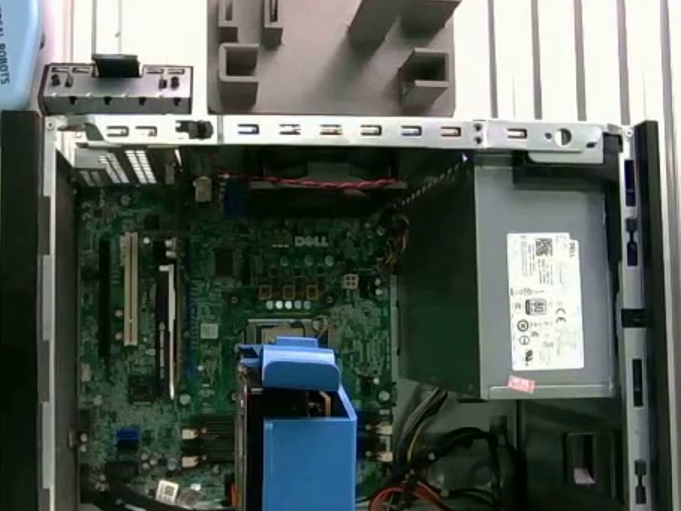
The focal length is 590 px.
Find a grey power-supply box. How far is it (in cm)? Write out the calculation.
Position in the image: (524, 297)
Endpoints: (506, 154), (507, 397)
Size in pixels = sqrt((507 - 506)**2 + (397 - 154)**2) = 243 px
Physical size ~ 13.8 cm
Distance = focal length * physical size / size in pixels = 590 * 13.8 / 243 = 33.5 cm
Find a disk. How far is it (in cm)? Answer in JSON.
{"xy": [303, 453], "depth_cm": 11.7}
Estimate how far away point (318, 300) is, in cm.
46.8
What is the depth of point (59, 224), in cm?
40.7
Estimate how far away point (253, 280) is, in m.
0.466
